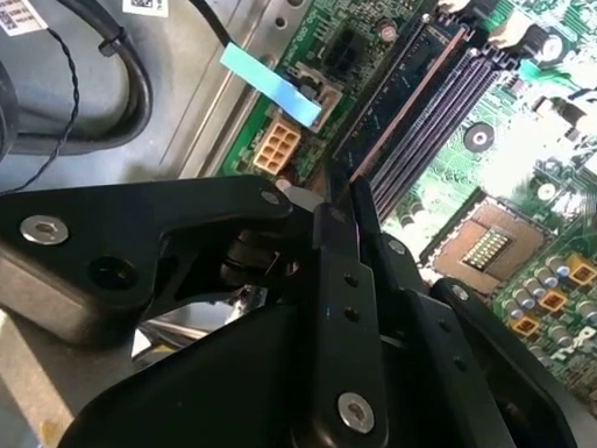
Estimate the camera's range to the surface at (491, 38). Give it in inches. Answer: 5.5in
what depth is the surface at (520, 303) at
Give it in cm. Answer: 21.2cm
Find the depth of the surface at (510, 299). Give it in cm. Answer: 21.7cm
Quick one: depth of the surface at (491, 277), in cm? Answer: 20.9cm
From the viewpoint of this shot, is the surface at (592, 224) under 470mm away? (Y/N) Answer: Y
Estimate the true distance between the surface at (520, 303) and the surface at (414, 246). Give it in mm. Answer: 60mm
